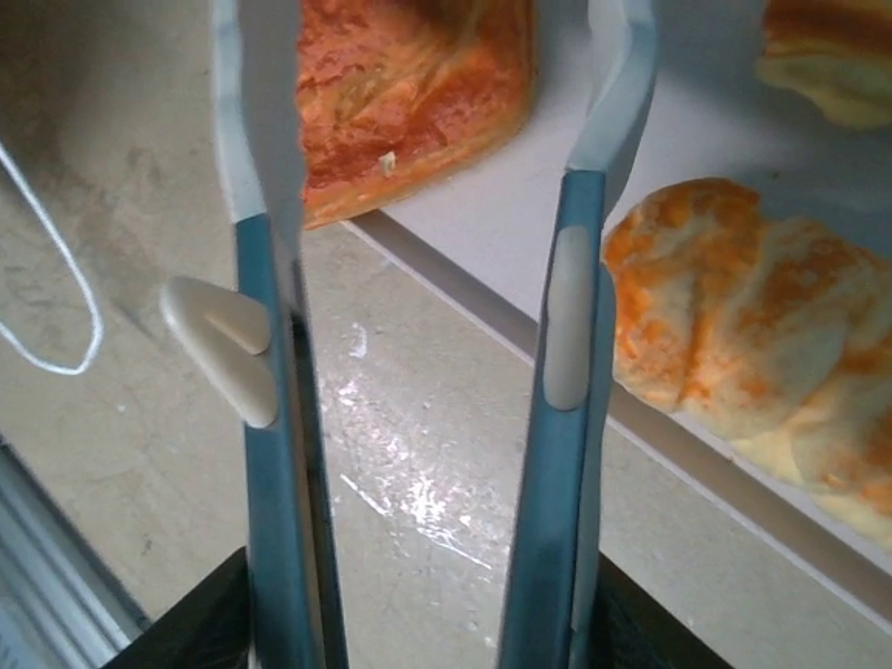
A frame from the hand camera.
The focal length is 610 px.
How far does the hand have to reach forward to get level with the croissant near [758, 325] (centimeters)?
6.1 cm

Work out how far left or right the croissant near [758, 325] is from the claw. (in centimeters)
Right by 8.0 cm

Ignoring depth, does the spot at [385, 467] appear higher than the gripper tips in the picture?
Yes

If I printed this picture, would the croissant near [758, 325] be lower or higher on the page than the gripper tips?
Higher

